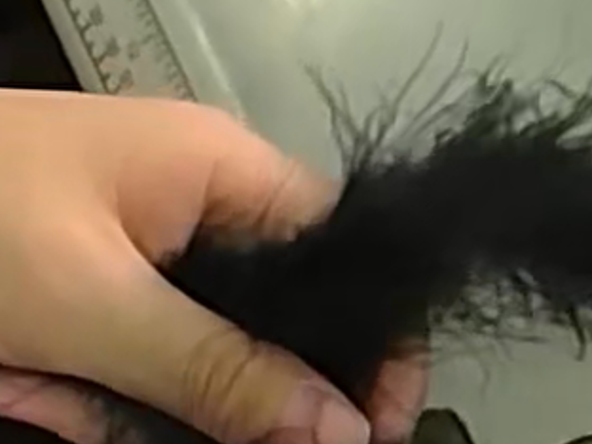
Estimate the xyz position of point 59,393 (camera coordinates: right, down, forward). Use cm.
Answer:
(-4.4, 3.2, 25.0)

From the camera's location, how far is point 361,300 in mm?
242

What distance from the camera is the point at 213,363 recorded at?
0.23 meters

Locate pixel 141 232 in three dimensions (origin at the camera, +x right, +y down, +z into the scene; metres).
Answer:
(-0.028, 0.002, 0.243)

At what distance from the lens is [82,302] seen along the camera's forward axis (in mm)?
232

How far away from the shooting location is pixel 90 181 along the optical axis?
0.24m

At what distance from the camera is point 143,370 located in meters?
0.23

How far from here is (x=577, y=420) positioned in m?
0.32

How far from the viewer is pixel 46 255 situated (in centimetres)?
23.1

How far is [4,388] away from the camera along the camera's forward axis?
0.812 feet

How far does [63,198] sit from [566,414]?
0.471 feet

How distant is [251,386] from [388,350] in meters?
0.03

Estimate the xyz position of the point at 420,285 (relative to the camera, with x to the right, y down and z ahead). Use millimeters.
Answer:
(22, 12, 242)

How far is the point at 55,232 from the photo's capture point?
0.23 m
